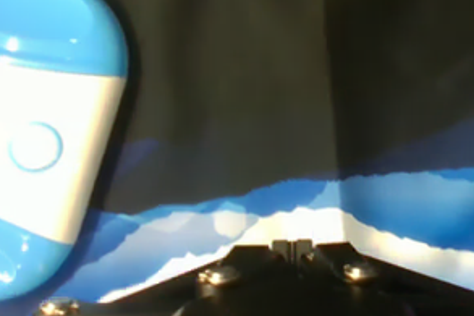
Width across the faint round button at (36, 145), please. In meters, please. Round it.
0.03
